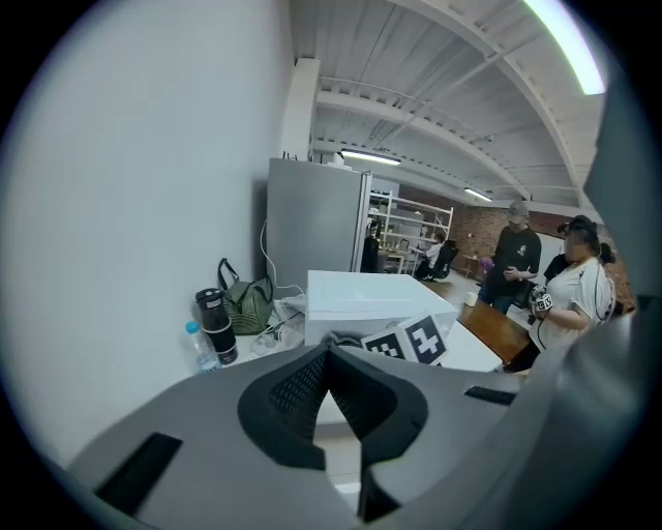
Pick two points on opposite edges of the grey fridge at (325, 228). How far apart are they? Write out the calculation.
Actual size ≈ 53.9 cm
Opposite edges: (267, 221), (364, 233)
Apparent size = √((364 - 267)² + (233 - 221)²) = 98 px
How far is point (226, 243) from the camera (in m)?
0.536
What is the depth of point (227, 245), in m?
0.547
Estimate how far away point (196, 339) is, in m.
0.267
